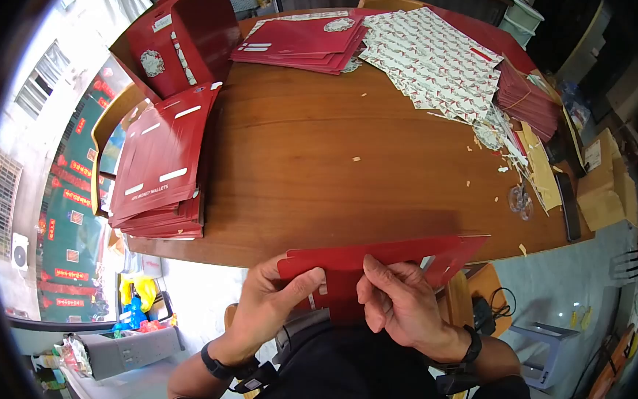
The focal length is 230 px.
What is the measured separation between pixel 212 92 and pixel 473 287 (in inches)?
32.04

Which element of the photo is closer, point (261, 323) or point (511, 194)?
point (261, 323)

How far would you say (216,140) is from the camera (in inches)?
14.42

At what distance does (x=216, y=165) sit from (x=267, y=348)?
3.135 feet

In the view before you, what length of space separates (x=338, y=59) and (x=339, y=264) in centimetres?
35.1

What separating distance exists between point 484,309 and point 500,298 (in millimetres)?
74

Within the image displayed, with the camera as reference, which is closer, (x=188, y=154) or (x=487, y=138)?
(x=188, y=154)

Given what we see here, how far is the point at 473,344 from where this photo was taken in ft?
0.641

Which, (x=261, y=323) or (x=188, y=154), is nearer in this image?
(x=261, y=323)

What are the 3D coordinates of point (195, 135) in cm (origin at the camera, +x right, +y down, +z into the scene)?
(-19.3, -10.0, 30.3)

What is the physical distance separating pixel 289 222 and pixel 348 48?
1.114 feet

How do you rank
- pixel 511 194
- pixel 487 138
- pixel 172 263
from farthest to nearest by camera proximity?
pixel 172 263, pixel 487 138, pixel 511 194

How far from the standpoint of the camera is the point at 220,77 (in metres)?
0.419

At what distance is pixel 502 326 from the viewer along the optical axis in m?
0.434

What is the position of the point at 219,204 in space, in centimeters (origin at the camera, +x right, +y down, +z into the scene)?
(-15.7, 0.7, 33.2)

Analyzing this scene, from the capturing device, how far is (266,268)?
234 millimetres

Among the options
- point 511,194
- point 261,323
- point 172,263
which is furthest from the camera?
point 172,263

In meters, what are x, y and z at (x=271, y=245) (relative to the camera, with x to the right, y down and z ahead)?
(-0.068, 0.064, 0.306)

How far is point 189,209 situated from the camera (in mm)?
282

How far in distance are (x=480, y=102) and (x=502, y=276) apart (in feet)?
3.380

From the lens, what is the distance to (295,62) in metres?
0.378

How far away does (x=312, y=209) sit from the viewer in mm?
318

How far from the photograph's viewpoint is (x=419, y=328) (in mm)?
197
